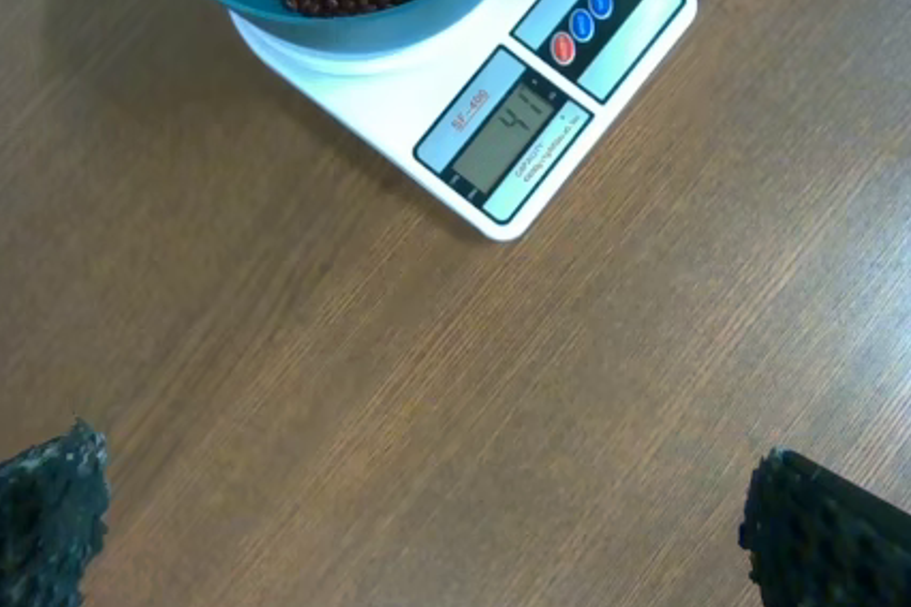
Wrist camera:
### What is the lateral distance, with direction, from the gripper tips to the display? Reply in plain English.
The TCP must translate sideways to align with the display, by 4.0 cm right.

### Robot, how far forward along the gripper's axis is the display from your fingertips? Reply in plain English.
Moving straight along its axis, the tool tip reaches the level of the display after 24.3 cm.

